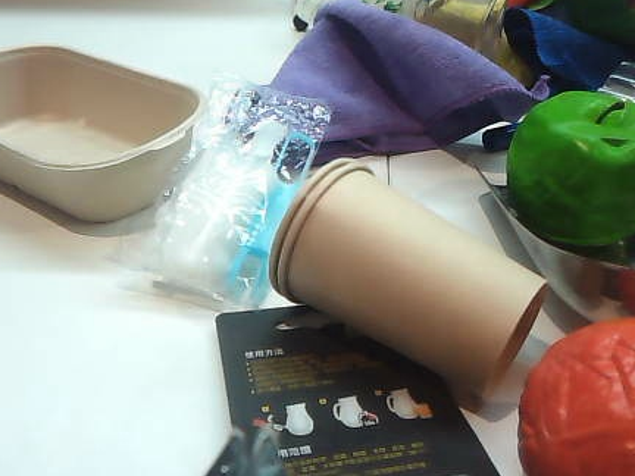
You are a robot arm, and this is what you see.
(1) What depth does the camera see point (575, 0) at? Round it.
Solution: Somewhere near 48 centimeters.
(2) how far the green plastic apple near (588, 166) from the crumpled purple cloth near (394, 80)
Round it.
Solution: Looks like 16 centimeters.
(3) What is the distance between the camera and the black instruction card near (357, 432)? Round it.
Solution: It's about 26 centimeters away.
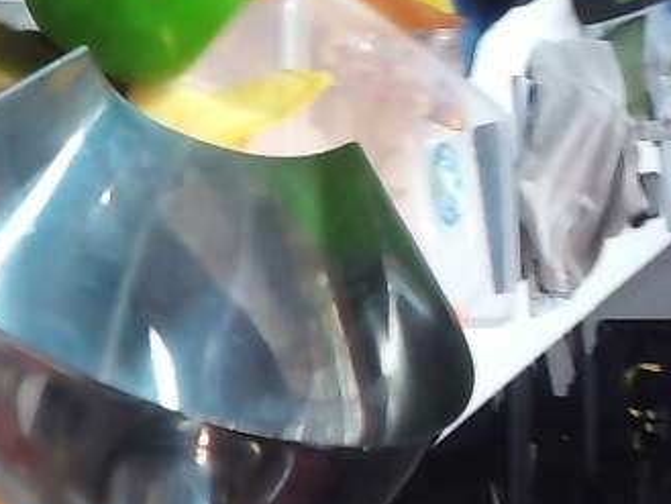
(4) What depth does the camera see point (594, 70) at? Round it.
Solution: Somewhere near 102 centimeters.
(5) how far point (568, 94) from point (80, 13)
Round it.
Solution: Looks like 79 centimeters.
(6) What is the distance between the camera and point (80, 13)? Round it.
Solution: It's about 29 centimeters away.
